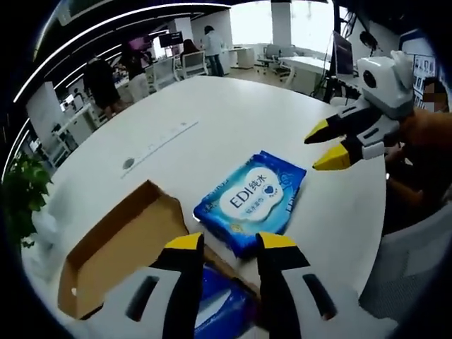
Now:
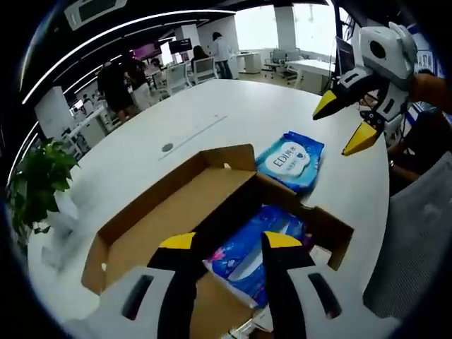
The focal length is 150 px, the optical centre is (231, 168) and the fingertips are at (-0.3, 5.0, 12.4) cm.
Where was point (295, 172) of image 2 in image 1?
[258, 216]
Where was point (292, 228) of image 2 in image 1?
[232, 302]
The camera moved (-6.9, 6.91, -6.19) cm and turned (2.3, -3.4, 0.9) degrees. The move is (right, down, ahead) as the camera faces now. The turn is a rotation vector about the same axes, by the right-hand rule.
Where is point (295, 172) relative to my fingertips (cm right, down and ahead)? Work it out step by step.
In image 1: (258, 216)
Lens distortion: small
With the camera's turn undone = (258, 216) rotated by (-2.3, 3.4, -0.9) degrees = (269, 223)
Disparity in y = 223 - 172 = 51 px
Pixels from centre = 223 - 168 = 55 px
Depth = (focal length · move down - pixels from centre · move ahead) / disparity = (150 · 6.91 - 55 · (-6.19)) / 51 = (1036.5 - (-340.45)) / 51 = 1376.95 / 51 = 27.0 cm
Right of the camera ≈ 12.5 cm
Down from the camera ≈ 0.8 cm
From the fingertips = (right, down, depth) - fingertips = (12.5, 0.8, 27.0) - (-0.3, 5.0, 12.4) = (12.8, -4.2, 14.6) cm
Between the fingers? no
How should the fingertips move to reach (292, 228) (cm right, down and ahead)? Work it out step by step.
In image 1: (232, 302)
Lens distortion: too large to triangulate
Estimated depth ≈ 16.8 cm
Right of the camera ≈ 7.8 cm
Down from the camera ≈ 7.7 cm
From the fingertips = (right, down, depth) - fingertips = (7.8, 7.7, 16.8) - (-0.3, 5.0, 12.4) = (8.1, 2.7, 4.4) cm
Between the fingers? no
